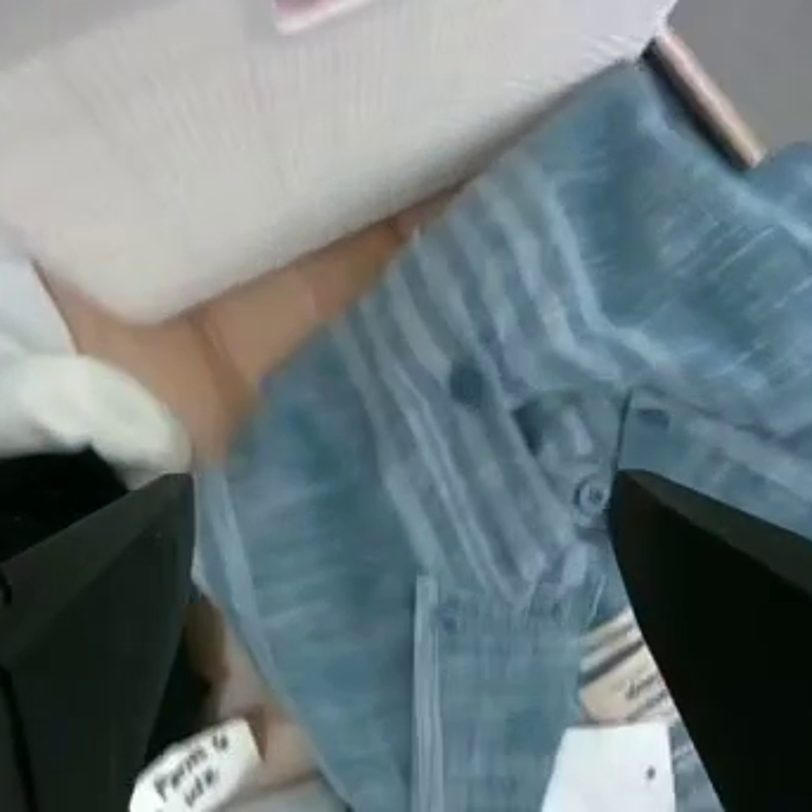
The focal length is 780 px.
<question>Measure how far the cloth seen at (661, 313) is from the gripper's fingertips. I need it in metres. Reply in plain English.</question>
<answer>Something like 0.209 meters.</answer>
